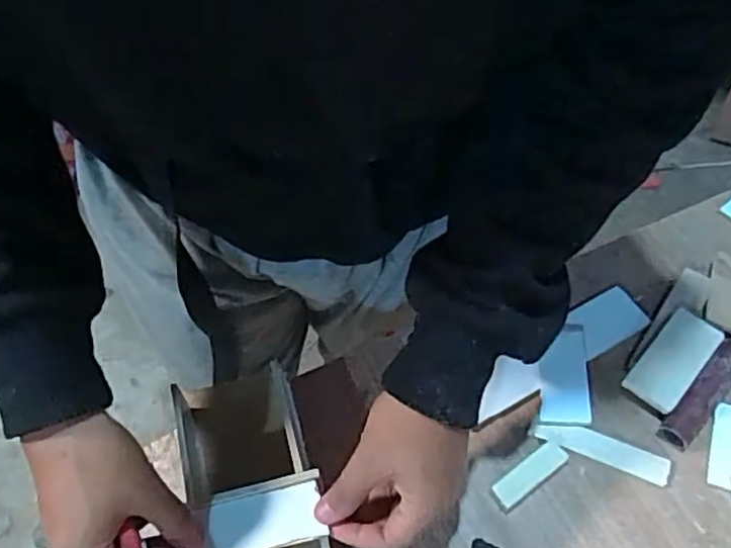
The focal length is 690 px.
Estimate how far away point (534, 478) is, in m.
0.51
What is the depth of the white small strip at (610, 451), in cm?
52.3
